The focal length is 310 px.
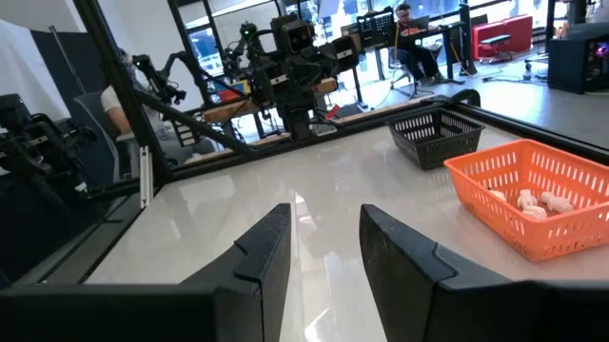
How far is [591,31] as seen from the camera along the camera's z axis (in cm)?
300.4

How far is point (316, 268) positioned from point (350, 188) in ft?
0.647

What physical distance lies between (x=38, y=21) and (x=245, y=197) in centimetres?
373.7

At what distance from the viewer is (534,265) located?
277 millimetres

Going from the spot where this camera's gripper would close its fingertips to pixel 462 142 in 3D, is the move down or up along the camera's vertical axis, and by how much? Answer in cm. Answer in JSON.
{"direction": "up", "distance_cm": 6.1}

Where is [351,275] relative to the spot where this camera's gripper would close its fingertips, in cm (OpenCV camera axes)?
(4.1, 9.5, 22.7)

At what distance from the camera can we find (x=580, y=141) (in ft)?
1.520

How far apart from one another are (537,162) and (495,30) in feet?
13.952

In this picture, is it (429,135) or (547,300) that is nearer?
(547,300)

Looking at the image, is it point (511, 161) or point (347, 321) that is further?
point (511, 161)

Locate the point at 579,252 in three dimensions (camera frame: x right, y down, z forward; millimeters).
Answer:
(252, 75, 280)

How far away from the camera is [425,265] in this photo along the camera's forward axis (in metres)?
0.066

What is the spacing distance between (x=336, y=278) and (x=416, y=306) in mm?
282

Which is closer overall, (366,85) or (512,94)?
(512,94)

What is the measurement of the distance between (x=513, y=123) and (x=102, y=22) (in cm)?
87.5

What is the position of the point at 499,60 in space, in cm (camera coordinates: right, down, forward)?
(242.9, -137.1, 382.8)

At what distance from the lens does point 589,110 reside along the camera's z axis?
2.483 meters

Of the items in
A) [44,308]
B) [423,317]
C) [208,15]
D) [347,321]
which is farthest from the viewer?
[208,15]

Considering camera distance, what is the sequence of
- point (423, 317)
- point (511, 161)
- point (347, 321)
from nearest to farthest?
point (423, 317), point (347, 321), point (511, 161)

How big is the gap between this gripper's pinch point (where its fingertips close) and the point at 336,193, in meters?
0.420

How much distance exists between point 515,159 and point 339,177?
280 millimetres

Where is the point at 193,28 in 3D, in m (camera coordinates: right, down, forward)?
(-1.164, -1.508, 3.269)

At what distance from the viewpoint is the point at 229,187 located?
689mm

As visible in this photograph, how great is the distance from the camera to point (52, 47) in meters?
2.978

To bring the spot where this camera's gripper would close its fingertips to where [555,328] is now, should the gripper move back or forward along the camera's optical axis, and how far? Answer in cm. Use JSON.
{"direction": "back", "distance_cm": 7.2}

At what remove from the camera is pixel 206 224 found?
0.551 meters

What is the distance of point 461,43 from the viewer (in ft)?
12.089
